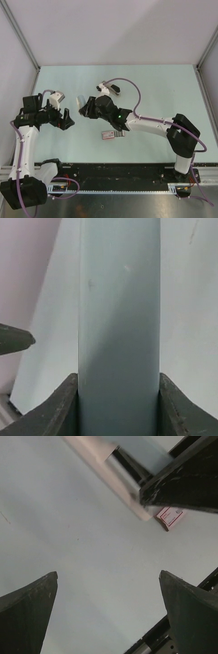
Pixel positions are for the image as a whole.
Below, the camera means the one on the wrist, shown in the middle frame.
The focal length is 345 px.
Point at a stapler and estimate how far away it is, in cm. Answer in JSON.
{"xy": [119, 305], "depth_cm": 11.6}
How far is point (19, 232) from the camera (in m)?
0.521
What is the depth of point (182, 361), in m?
0.334
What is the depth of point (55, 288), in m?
0.504
